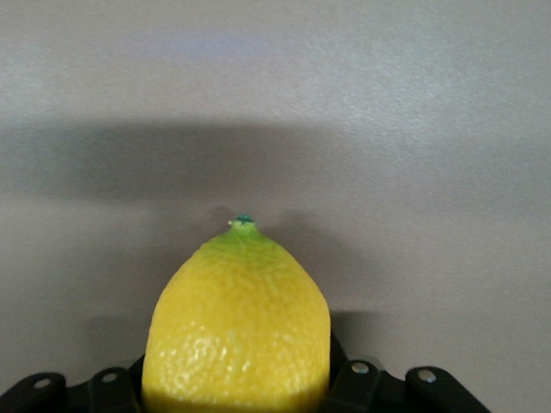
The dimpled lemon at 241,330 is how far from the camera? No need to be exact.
4 in

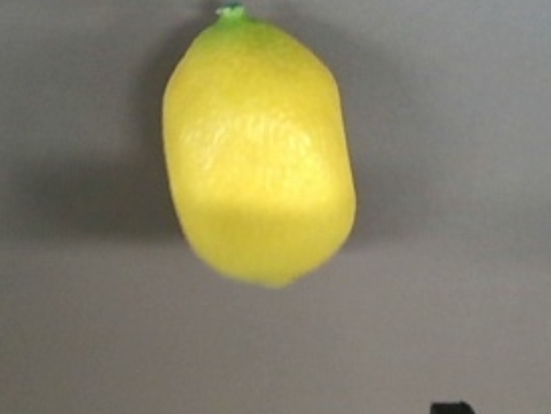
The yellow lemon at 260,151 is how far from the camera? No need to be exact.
9 in

